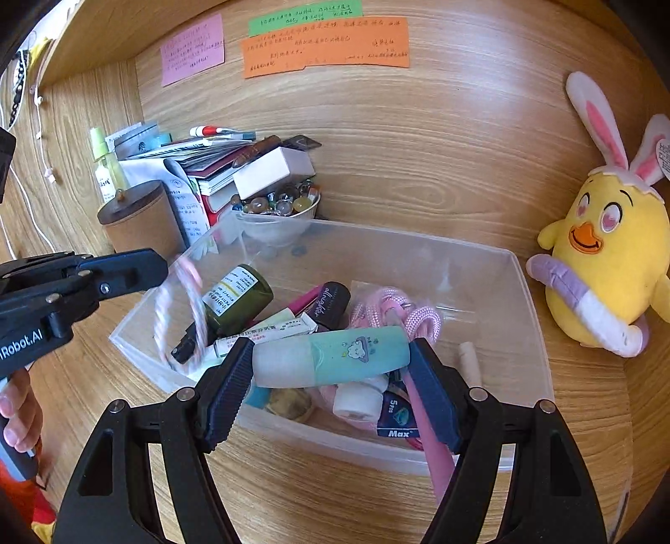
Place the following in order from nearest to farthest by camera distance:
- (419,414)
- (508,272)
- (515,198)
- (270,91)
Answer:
(419,414) → (508,272) → (515,198) → (270,91)

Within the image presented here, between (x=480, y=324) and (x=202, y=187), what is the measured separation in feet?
1.065

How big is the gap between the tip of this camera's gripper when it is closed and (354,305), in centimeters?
8.9

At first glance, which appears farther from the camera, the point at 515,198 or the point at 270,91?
the point at 270,91

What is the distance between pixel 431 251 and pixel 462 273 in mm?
35

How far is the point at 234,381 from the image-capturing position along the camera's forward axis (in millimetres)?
88

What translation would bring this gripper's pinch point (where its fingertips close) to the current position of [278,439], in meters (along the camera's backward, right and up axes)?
(-0.018, -0.036, -0.072)

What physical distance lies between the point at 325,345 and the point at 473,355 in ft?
0.430

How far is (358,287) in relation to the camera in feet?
0.760

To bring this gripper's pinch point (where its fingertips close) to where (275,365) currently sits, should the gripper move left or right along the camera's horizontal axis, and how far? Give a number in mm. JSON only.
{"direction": "left", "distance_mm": 25}

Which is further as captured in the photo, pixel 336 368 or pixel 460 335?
pixel 460 335

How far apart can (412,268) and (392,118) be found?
172 mm

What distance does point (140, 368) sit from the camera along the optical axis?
0.464ft

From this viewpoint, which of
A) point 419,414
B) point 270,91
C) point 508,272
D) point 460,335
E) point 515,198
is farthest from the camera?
point 270,91

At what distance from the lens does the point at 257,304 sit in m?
0.196

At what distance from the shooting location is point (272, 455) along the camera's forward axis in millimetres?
140

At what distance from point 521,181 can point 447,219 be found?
10.9 cm

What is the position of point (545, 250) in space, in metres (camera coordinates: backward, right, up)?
(-0.249, 0.279, 0.036)

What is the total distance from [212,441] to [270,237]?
0.642 feet

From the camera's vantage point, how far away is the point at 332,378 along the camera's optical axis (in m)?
0.106

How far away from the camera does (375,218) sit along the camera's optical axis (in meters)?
0.327

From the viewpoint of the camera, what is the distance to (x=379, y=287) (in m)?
0.216

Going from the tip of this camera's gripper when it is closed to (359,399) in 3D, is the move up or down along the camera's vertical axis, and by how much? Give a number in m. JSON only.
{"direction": "down", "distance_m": 0.024}

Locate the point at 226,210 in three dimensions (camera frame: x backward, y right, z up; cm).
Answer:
(-29.4, -12.8, 8.3)

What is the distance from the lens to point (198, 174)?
0.241 metres

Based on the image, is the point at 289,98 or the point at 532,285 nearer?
the point at 532,285

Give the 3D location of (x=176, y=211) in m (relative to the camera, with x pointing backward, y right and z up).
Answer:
(-0.287, -0.201, 0.087)
